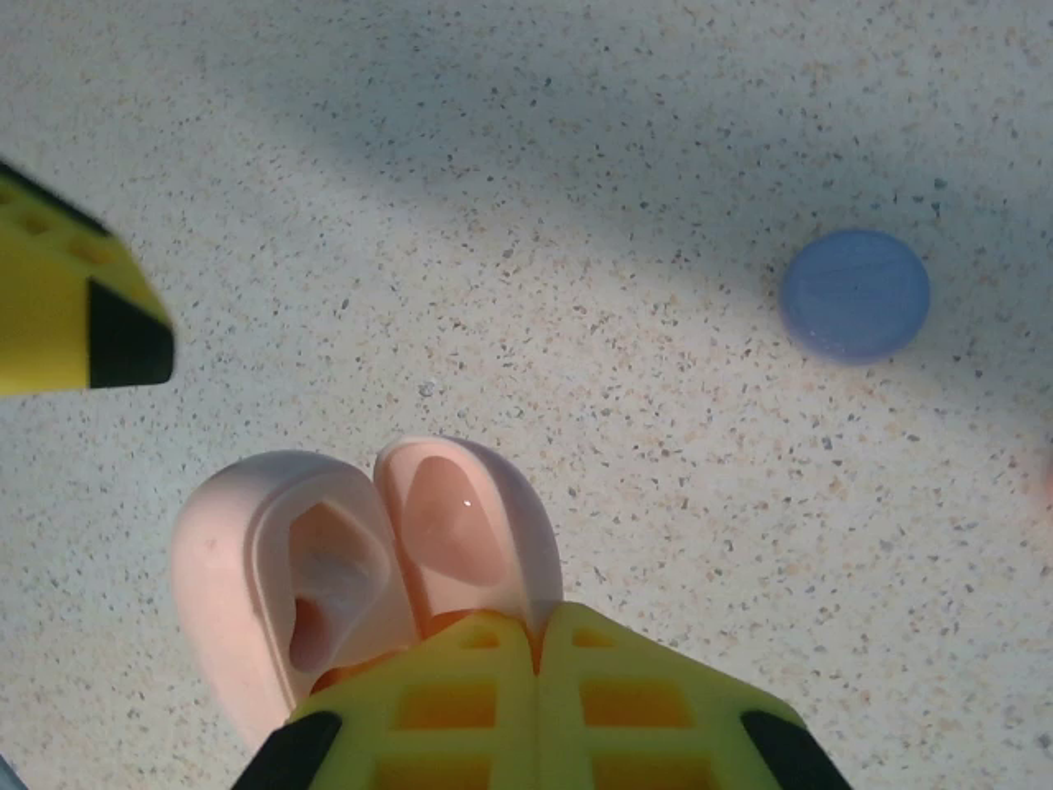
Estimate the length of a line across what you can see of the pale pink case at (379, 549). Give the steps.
True span: about 4.6 cm
Edges: (185, 629), (531, 488)
Span in pixels = sqrt((531 - 185)^2 + (629 - 488)^2) = 374 px
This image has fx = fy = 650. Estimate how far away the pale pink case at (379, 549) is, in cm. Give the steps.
Depth = focal length * true span / span in pixels = 650 * 4.6 / 374 = 8.0 cm
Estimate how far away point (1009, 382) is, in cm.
22.0
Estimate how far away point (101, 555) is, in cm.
33.6
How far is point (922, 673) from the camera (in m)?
0.214
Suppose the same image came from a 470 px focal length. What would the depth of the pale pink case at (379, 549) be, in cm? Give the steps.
Depth = focal length * true span / span in pixels = 470 * 4.6 / 374 = 5.8 cm
